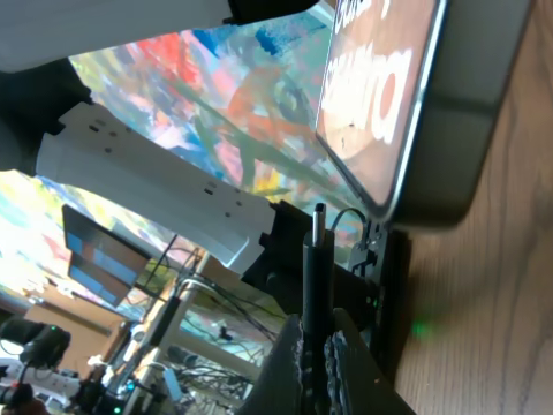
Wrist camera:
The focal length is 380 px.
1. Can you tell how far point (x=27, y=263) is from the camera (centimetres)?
320.2 cm, roughly.
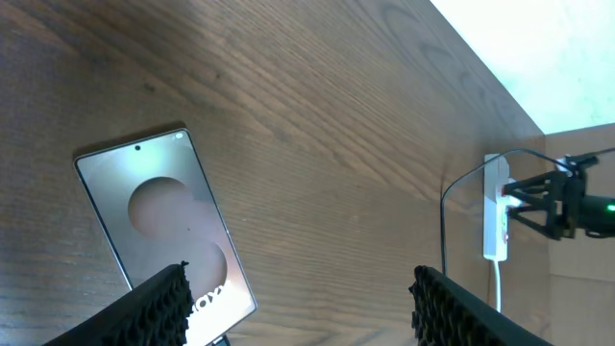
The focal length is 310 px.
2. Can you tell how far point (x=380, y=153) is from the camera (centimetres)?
40.8 cm, roughly.
